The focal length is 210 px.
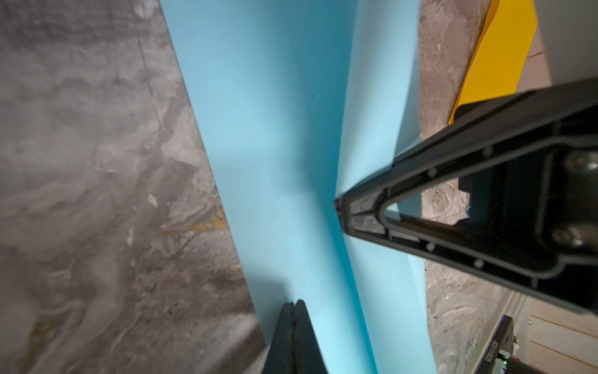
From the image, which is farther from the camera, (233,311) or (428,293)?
(428,293)

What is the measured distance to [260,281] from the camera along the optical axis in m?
0.088

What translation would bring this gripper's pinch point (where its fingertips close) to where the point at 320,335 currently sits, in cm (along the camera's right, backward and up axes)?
(1.3, -1.3, -2.0)

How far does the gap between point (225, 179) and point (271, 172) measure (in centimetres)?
1.9

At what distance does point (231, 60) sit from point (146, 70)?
2.8cm

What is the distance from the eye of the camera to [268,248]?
89 millimetres

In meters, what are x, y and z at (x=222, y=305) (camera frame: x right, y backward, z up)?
(-0.027, -0.080, -0.041)

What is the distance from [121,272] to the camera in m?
0.063

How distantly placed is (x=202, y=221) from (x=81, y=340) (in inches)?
1.69

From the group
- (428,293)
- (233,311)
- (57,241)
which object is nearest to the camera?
(57,241)

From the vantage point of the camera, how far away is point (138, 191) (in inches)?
2.54

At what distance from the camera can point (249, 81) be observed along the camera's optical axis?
8.0 centimetres

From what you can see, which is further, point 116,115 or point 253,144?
point 253,144

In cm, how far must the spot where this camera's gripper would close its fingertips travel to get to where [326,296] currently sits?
2.2

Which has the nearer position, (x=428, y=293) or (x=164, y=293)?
(x=164, y=293)

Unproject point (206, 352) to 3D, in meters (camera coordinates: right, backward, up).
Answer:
(-0.032, -0.077, -0.056)

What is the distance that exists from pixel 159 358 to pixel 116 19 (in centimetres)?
9.9

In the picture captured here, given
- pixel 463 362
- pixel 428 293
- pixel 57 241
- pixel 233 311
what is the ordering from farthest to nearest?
1. pixel 463 362
2. pixel 428 293
3. pixel 233 311
4. pixel 57 241

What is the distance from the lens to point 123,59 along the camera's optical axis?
61mm

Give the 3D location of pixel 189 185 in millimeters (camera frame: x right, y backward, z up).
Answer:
(-36, -72, 2)

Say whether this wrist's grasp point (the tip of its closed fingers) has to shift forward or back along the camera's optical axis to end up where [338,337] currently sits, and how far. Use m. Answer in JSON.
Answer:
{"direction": "forward", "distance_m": 0.019}

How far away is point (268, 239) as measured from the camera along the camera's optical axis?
0.089 metres

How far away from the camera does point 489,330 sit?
12.06 inches

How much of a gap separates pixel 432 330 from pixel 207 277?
218 millimetres

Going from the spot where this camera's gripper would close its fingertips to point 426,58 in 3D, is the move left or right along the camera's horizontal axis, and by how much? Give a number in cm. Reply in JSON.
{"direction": "right", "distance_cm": 10.2}

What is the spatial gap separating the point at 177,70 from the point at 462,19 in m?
0.262

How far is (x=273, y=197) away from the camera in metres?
0.089
